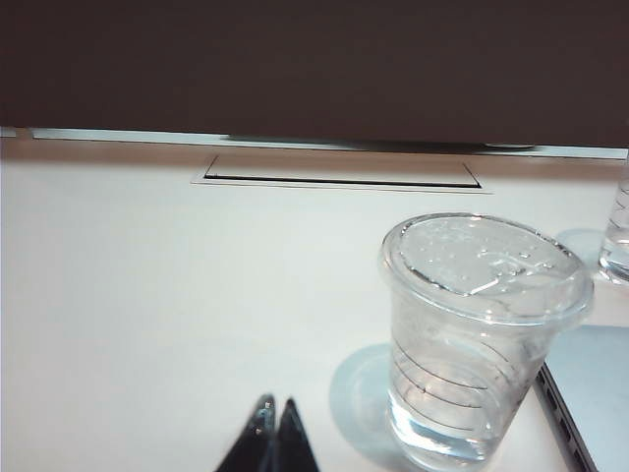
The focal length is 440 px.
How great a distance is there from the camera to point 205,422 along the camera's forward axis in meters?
0.276

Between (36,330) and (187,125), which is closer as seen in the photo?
(36,330)

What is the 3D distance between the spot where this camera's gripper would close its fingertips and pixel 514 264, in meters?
0.150

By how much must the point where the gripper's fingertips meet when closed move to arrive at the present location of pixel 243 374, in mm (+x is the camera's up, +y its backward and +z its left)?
(-57, -215, 46)

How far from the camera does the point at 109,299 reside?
37.9 centimetres

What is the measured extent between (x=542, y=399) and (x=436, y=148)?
51.0 cm

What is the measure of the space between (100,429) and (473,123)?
63.6 centimetres

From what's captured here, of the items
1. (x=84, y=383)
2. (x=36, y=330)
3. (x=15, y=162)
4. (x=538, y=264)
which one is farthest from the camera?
(x=15, y=162)

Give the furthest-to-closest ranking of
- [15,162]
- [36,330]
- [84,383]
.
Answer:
[15,162]
[36,330]
[84,383]

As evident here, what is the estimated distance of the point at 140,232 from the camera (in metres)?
0.481

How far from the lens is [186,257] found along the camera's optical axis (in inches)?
17.33

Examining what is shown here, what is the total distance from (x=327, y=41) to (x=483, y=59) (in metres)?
0.225

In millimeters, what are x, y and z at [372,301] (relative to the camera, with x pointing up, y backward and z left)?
(-56, -386, -43)

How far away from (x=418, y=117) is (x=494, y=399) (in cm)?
55.4

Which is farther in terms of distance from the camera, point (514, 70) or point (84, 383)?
point (514, 70)

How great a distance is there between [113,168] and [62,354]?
383mm

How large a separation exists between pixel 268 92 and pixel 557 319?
59.0cm

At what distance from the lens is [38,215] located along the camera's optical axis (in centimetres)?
50.6

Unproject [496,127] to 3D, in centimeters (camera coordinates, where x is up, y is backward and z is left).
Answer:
(17.1, -69.9, -27.1)

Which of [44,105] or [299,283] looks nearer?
[299,283]

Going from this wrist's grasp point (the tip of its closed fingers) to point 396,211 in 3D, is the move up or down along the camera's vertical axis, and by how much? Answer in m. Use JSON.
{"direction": "up", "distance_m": 0.069}

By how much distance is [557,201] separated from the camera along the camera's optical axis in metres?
0.587

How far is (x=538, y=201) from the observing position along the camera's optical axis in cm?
58.5

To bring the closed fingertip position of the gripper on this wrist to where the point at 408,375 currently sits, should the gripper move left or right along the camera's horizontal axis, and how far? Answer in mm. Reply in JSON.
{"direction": "right", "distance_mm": 52}

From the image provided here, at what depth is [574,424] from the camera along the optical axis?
0.849ft

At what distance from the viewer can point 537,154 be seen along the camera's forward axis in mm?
745

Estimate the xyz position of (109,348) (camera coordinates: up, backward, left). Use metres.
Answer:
(-0.082, -0.328, 0.156)
